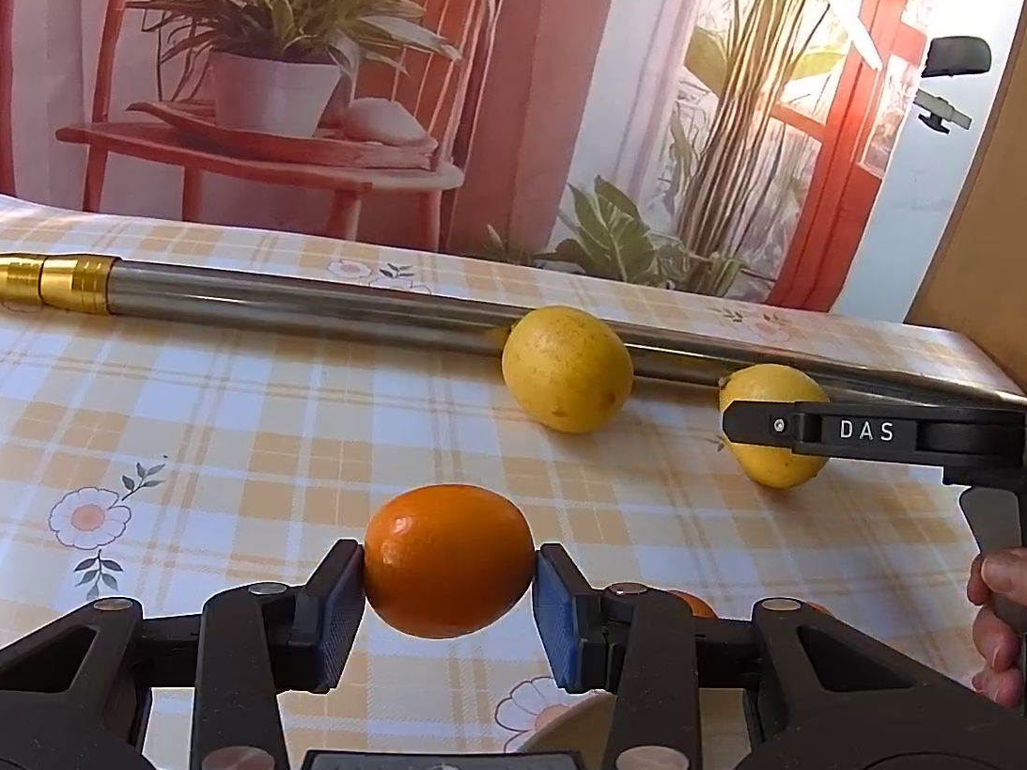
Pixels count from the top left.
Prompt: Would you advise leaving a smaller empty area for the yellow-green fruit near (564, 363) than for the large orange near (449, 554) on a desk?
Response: No.

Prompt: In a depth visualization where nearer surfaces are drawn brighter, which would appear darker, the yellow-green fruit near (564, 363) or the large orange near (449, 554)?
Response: The yellow-green fruit.

